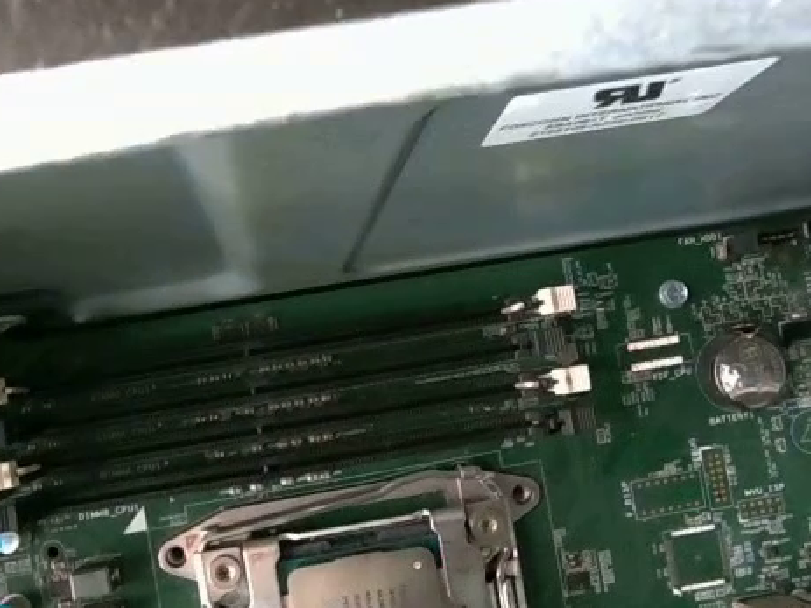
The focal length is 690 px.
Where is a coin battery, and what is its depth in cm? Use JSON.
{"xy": [743, 368], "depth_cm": 18.5}
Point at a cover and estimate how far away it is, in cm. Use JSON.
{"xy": [232, 598], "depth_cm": 17.8}
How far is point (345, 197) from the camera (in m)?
0.105
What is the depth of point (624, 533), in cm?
18.8
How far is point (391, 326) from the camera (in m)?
0.188
